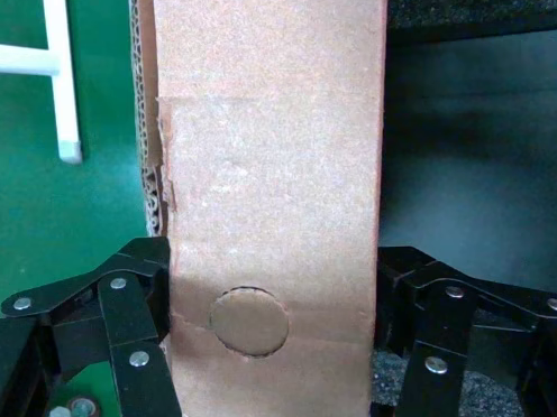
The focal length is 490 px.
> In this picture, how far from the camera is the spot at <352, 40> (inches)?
about 4.6 in
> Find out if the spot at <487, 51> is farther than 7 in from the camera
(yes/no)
yes
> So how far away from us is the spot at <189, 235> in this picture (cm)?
about 13.0 cm
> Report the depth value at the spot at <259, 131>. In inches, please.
about 4.9 in
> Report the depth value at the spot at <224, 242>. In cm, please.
about 12.9 cm
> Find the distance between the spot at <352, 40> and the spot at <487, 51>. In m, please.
about 0.289 m
